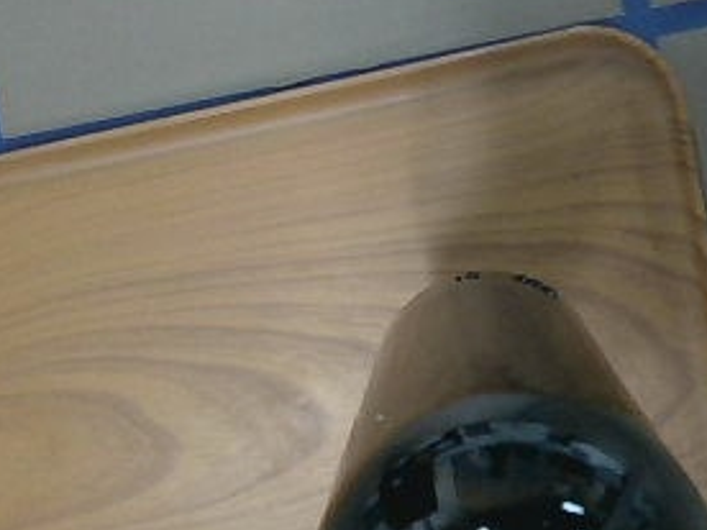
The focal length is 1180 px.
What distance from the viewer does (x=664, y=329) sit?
417 millimetres

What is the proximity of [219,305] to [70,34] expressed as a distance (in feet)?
0.373

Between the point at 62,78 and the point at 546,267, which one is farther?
the point at 62,78

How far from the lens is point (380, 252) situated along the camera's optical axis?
17.08 inches

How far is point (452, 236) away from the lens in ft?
1.406

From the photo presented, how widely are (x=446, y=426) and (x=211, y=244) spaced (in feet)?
0.867

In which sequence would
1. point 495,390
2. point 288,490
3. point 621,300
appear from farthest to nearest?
point 288,490 → point 621,300 → point 495,390

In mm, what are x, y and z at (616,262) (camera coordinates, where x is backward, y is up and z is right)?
(-418, 1, 94)

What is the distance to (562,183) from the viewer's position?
420 millimetres

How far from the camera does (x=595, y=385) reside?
217 mm

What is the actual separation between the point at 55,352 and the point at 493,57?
197mm

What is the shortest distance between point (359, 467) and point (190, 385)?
259 millimetres

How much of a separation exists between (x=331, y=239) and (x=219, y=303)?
4.9 centimetres

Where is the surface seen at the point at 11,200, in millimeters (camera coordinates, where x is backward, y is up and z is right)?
(-457, 23, -127)

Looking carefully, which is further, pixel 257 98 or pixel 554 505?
pixel 257 98

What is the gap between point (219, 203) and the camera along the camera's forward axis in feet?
1.454

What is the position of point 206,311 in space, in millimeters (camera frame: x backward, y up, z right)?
(-447, -17, -54)

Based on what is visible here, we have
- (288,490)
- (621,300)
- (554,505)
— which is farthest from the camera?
(288,490)

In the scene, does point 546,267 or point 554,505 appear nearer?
point 554,505

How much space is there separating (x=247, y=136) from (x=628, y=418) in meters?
0.268

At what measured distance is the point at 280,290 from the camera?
44.1 centimetres

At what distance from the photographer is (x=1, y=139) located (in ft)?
1.507

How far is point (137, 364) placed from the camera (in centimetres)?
45.3
